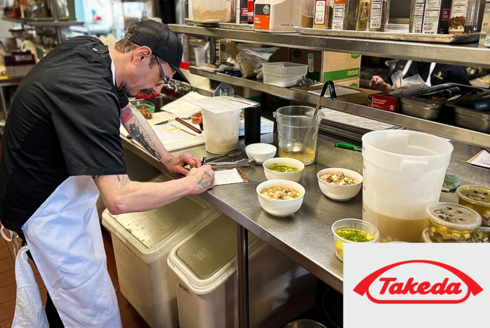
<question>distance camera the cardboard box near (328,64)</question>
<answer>278 cm</answer>
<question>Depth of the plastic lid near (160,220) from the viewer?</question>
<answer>258 cm</answer>
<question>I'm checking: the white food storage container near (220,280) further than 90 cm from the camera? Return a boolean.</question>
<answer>True</answer>
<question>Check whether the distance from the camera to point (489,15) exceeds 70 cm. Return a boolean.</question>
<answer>True</answer>
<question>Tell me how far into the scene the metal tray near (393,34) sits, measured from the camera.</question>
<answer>188 cm</answer>
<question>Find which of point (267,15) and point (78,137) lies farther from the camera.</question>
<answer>Point (267,15)</answer>
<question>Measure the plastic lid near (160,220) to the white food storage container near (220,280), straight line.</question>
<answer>50 cm</answer>
